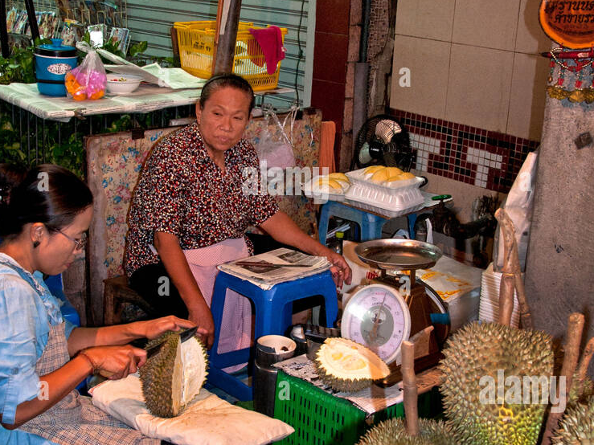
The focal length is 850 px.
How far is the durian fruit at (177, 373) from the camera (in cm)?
257.8
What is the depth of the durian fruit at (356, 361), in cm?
262.9
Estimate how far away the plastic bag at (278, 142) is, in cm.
477.0
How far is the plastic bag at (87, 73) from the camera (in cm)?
461.7
